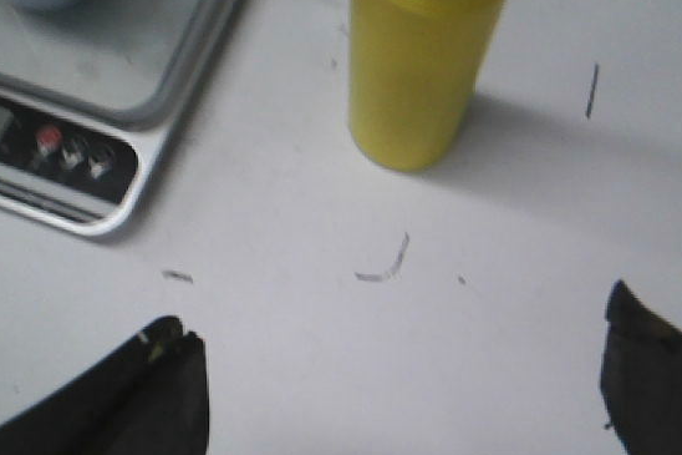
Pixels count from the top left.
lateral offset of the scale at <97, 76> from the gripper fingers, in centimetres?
Left by 15.2 centimetres.
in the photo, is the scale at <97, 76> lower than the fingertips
No.
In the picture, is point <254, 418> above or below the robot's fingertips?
Below.
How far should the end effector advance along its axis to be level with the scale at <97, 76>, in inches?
Approx. 8.4 inches.
